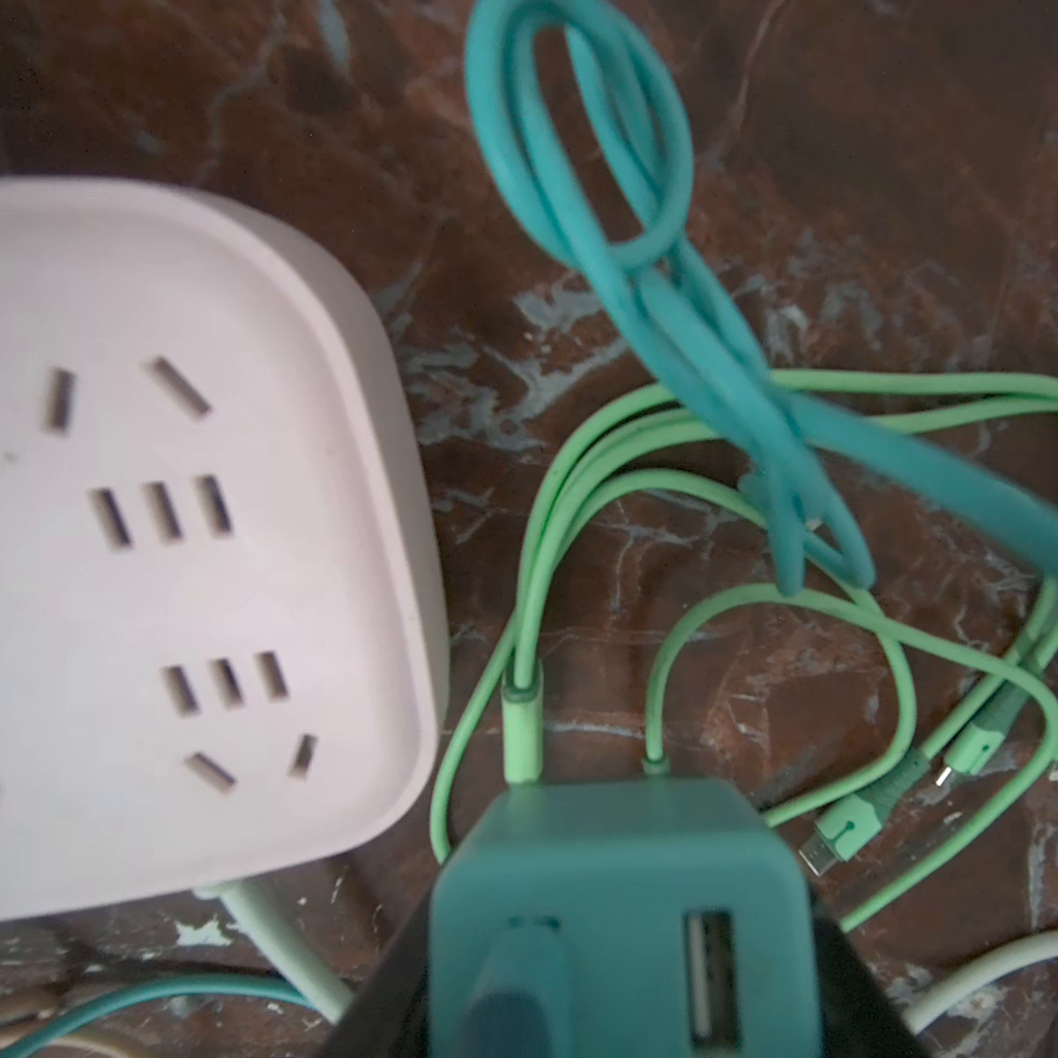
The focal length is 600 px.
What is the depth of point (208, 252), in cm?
7.0
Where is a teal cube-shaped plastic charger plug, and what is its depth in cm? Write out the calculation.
Location: (619, 912)
Edges: (430, 917), (810, 917)
Size in pixels = 810 - 430 = 380 px
Real size ≈ 4.0 cm
Depth = focal length × real size / size in pixels = 600 × 4.0 / 380 = 6.3 cm
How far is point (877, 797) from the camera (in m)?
0.152
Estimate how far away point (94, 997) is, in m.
0.135
